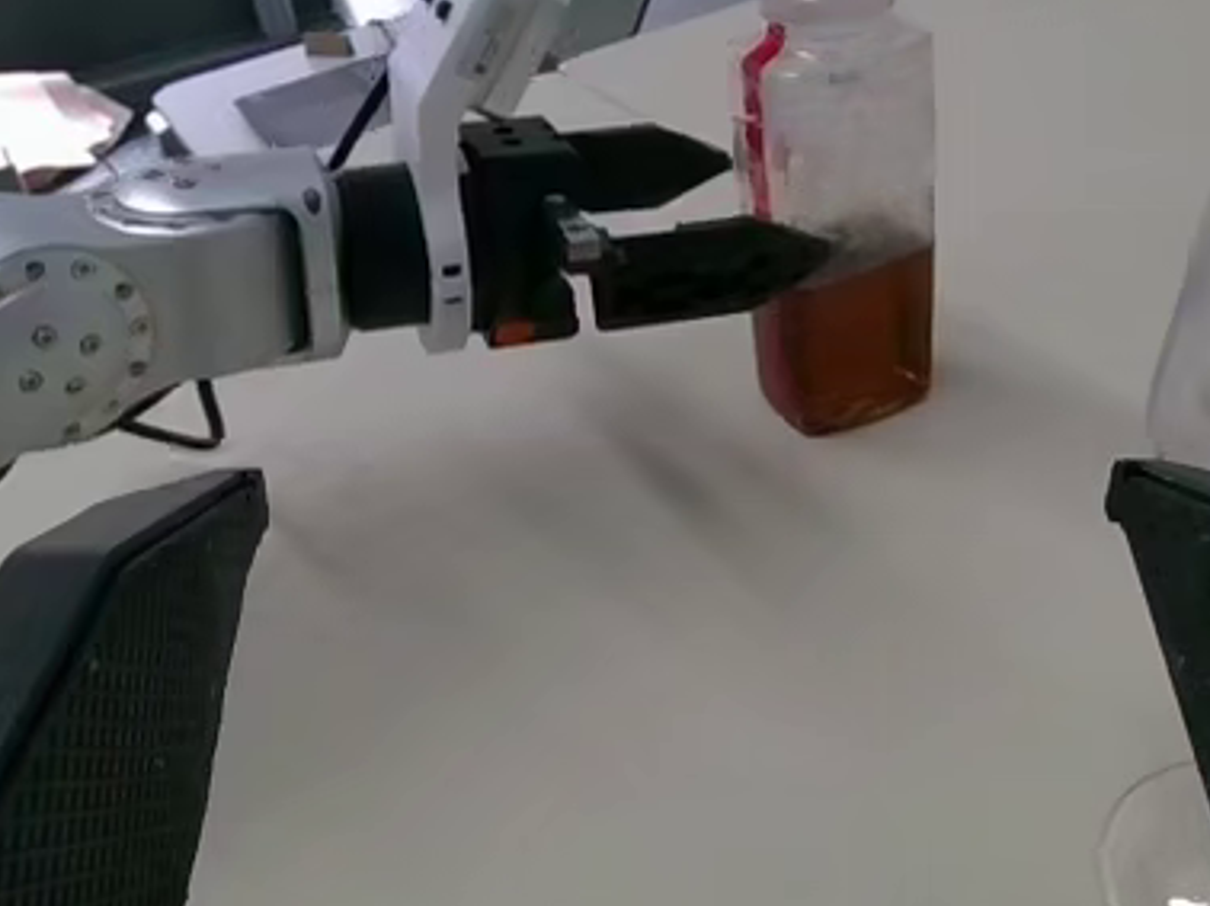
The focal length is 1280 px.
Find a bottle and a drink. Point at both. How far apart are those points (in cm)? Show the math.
Bottle: at (840, 75), depth ≈ 34.4 cm
Drink: at (846, 347), depth ≈ 40.3 cm
Offset across the image ≈ 7.3 cm
Depth offset = 40.3 - 34.4 = 5.9 cm
Straight-line distance = sqrt(offset across the image^2 + depth offset^2) = sqrt(7.3^2 + 5.9^2) = 9.4 cm
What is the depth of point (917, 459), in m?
0.42
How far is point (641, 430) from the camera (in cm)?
45.3
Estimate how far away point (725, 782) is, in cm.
32.5
